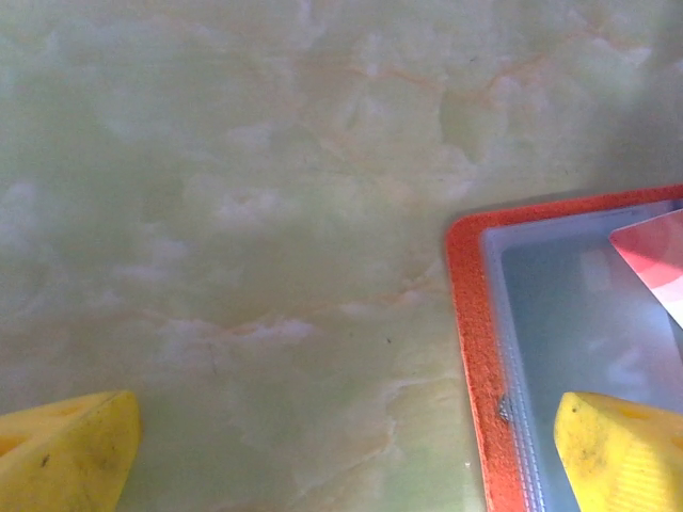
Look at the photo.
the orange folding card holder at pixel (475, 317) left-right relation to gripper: Right
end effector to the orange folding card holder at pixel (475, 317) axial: 21mm
